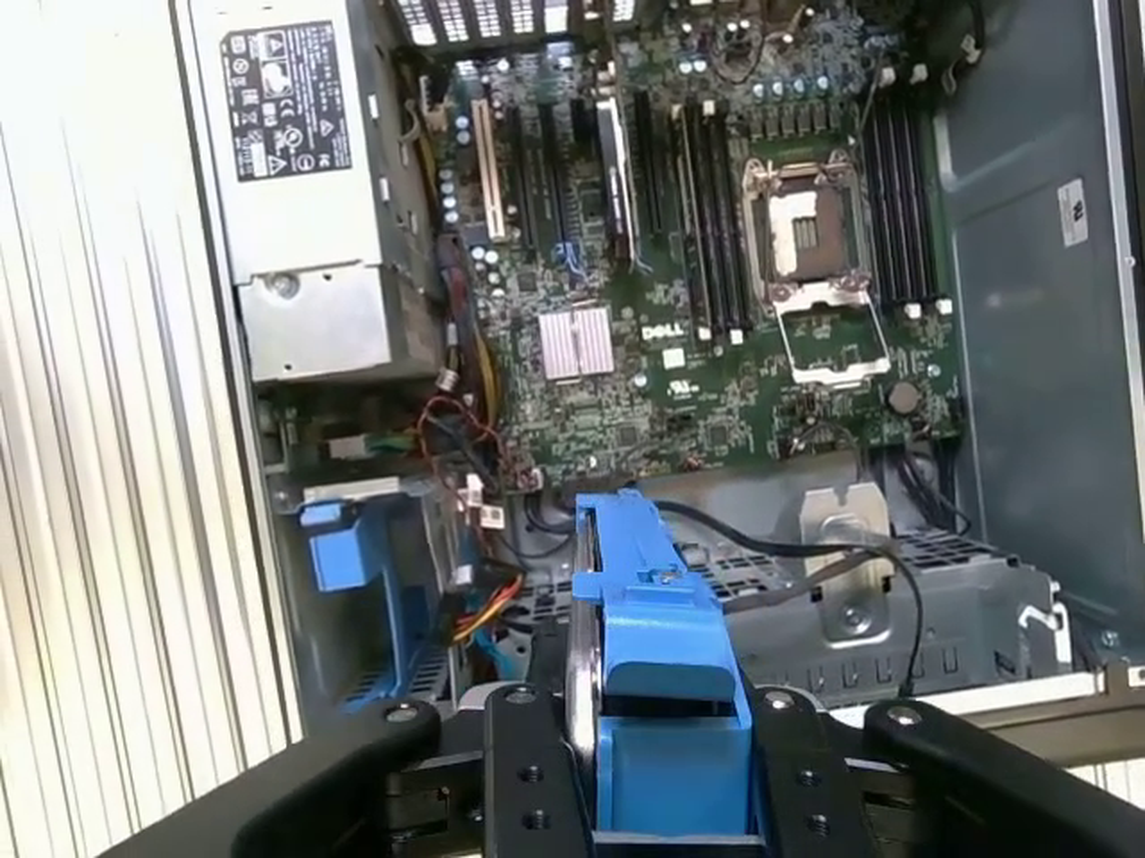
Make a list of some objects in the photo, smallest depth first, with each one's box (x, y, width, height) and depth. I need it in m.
1. blue plastic drive bracket: [572, 490, 179, 347], 0.101 m
2. silver power supply: [195, 0, 245, 383], 0.310 m
3. black cable: [476, 556, 52, 34], 0.325 m
4. blue plastic drive bracket: [299, 497, 136, 214], 0.326 m
5. black cable: [1068, 617, 34, 55], 0.343 m
6. black cable: [657, 500, 268, 197], 0.370 m
7. black cable: [723, 551, 155, 64], 0.372 m
8. green motherboard: [433, 5, 528, 485], 0.452 m
9. black cable: [791, 420, 77, 61], 0.469 m
10. black cable: [522, 493, 54, 43], 0.473 m
11. black cable: [932, 440, 25, 66], 0.484 m
12. black cable: [896, 450, 77, 86], 0.486 m

